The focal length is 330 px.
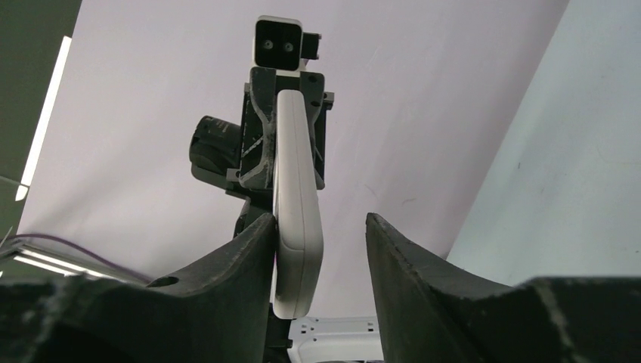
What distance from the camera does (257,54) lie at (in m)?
0.295

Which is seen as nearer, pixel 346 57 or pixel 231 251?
pixel 231 251

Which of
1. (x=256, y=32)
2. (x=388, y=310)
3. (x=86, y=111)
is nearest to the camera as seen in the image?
(x=388, y=310)

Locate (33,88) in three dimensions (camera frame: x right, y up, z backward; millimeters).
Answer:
(-664, 216, -738)

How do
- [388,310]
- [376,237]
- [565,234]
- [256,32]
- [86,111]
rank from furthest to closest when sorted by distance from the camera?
[86,111] → [565,234] → [256,32] → [376,237] → [388,310]

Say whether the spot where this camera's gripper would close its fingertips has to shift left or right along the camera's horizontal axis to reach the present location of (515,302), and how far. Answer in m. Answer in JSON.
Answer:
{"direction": "right", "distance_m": 0.025}

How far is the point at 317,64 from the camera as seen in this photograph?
71.3 centimetres

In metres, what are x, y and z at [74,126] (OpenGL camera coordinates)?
(-0.537, 0.121, -0.694)

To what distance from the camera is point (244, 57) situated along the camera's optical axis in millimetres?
697

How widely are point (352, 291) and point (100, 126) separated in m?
0.692

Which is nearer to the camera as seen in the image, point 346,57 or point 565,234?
point 565,234

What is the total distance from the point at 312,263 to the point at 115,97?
75.4 cm

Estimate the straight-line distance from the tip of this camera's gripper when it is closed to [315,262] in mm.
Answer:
34

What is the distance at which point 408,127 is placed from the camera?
753mm

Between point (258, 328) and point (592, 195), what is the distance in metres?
0.544

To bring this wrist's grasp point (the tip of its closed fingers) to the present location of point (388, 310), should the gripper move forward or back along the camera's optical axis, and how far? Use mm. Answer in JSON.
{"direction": "back", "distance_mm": 47}

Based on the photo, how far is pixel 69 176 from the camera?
2.328 ft

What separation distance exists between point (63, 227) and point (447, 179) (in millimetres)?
893

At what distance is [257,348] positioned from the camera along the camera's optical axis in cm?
10.4

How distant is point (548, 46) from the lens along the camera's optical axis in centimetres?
68.7

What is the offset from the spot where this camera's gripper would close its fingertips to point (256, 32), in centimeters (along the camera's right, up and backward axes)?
(-5.8, 15.0, -13.7)

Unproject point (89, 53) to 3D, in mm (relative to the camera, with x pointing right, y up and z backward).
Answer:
(-489, 271, -673)

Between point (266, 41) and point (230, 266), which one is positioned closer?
point (230, 266)

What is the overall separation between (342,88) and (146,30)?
42.9 cm

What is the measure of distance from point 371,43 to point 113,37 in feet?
1.795

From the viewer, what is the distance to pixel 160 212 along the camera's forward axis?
73.9 cm

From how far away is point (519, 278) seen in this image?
0.531 m
